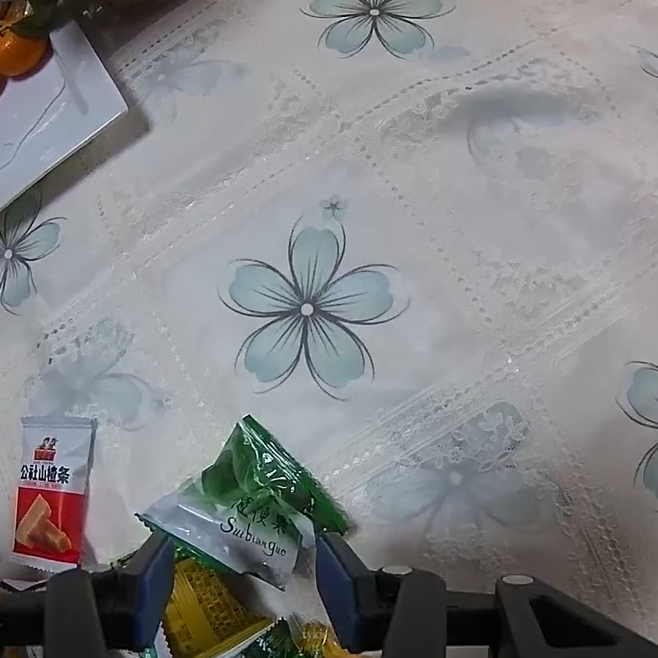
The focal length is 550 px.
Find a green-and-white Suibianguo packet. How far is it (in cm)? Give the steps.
Position in the image: (252, 508)
Edge pixels: (201, 560), (302, 467)
Apparent size = sqrt((302 - 201)^2 + (560 - 467)^2) = 137 px
Actual size: about 5.6 cm
Depth = focal length * actual size / apparent size = 550 * 5.6 / 137 = 22.5 cm
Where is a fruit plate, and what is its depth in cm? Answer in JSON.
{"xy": [41, 116], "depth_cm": 30.2}
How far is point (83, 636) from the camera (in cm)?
7.0
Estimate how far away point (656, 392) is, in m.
0.186
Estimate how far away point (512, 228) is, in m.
0.213
